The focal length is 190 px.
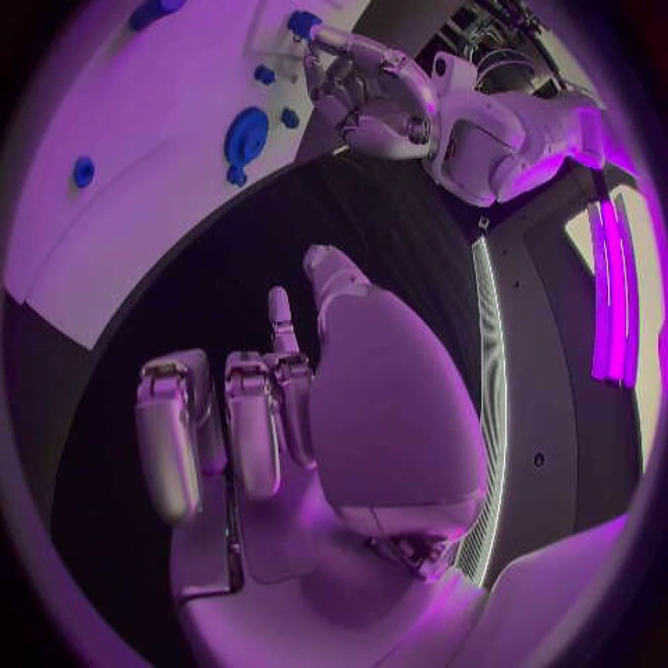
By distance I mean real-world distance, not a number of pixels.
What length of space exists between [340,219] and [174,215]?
85.6 centimetres

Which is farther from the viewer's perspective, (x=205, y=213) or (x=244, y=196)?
(x=244, y=196)

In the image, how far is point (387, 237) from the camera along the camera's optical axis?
103.8 centimetres

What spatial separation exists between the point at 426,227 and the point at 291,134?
1.491 metres

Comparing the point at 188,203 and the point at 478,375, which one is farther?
the point at 478,375

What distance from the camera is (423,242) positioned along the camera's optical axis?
4.074 ft

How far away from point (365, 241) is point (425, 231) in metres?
0.749

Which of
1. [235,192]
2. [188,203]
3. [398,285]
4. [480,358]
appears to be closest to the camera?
[188,203]

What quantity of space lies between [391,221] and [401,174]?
751 mm

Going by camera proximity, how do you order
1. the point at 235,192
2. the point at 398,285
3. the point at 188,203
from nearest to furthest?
1. the point at 188,203
2. the point at 235,192
3. the point at 398,285

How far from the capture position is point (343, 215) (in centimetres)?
90.6

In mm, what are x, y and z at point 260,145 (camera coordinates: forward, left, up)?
(170, 82, 180)

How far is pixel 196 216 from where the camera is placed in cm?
17.9

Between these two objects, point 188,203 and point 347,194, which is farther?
point 347,194

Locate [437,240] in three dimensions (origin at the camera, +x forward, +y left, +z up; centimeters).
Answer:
(138.4, -93.9, 65.4)

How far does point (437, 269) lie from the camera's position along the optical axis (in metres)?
1.236

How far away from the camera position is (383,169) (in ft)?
4.273

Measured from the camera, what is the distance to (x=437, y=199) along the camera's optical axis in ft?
5.670

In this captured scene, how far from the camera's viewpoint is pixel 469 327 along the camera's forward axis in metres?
1.269

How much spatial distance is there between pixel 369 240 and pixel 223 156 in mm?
897

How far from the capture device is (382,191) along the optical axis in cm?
117.3

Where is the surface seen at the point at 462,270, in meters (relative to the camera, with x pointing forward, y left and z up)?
(1.492, -1.286, 0.490)

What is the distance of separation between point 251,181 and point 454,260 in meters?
1.792
